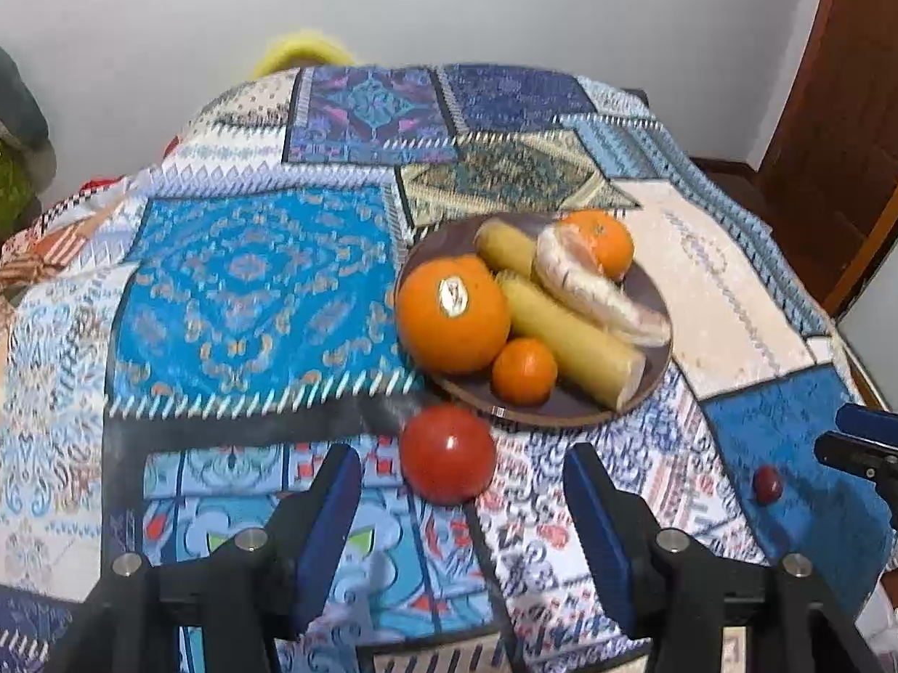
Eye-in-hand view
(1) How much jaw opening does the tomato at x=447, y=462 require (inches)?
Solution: 1.9 inches.
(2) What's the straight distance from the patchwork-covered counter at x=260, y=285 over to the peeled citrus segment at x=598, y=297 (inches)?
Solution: 9.2 inches.
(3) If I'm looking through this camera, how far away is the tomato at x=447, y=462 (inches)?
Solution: 8.1 inches.
